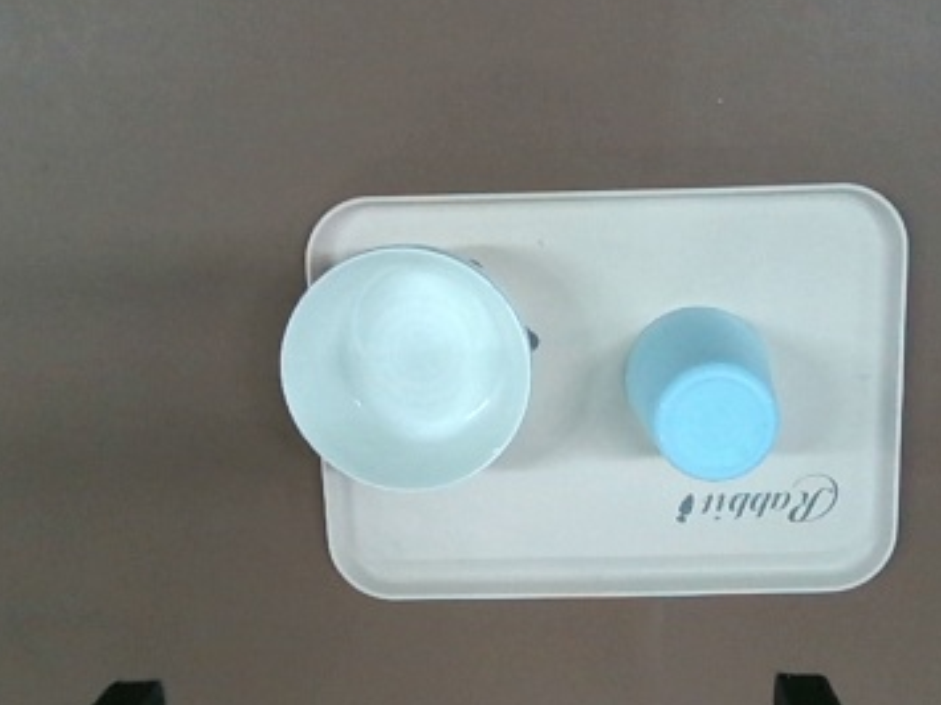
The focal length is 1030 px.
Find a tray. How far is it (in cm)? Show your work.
Pixel: (576, 515)
Opposite edges: (604, 193), (613, 596)
Apparent span = √((613 - 604)² + (596 - 193)²) = 403 px
Physical span ≈ 22.2 cm
Depth = focal length × physical span / apparent span = 1030 × 22.2 / 403 = 56.7 cm
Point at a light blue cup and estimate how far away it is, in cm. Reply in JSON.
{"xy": [701, 388], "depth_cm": 46.1}
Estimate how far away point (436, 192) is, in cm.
53.1
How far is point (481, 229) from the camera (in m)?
0.532
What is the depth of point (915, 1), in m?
0.505
